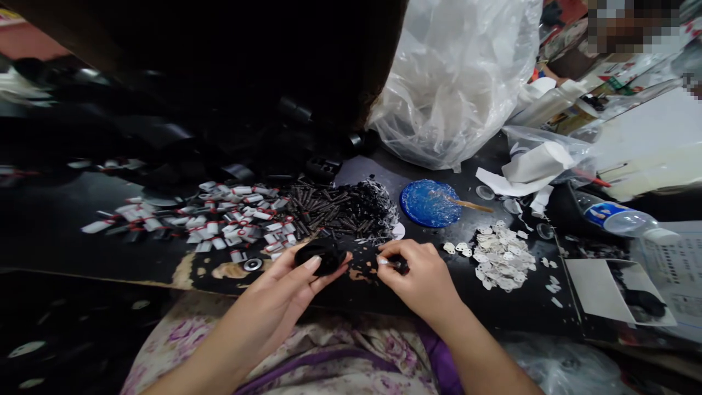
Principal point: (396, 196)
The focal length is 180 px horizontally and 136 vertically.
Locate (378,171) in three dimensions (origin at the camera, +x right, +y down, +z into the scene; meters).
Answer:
(-0.034, -0.065, 0.343)

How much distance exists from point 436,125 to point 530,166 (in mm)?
282

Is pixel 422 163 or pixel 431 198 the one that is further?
pixel 422 163

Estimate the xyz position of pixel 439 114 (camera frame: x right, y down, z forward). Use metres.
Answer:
(0.078, -0.199, 0.315)

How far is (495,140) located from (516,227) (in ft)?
1.321

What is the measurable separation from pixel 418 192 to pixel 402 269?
0.168 metres

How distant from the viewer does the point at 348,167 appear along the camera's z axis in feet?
1.076

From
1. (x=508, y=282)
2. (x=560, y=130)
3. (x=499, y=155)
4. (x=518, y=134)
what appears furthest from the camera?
(x=560, y=130)

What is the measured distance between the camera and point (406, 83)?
0.996ft

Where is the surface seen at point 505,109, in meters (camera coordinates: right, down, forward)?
(0.194, -0.208, 0.312)

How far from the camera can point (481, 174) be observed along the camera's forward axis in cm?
44.9

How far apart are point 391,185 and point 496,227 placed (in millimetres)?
248

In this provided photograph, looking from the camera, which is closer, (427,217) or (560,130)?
(427,217)

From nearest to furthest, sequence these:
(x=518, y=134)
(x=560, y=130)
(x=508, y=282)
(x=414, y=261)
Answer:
(x=414, y=261), (x=508, y=282), (x=518, y=134), (x=560, y=130)

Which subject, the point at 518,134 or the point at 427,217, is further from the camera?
the point at 518,134

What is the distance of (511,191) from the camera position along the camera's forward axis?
438 millimetres

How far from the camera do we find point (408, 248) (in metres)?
0.212

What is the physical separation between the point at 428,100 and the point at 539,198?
402 mm

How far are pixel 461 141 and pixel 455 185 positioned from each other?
13.5 cm

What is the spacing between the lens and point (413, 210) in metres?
0.313

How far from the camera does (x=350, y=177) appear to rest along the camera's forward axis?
31.5 centimetres

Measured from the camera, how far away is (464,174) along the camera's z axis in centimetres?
43.1

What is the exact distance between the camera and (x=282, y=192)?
9.68 inches
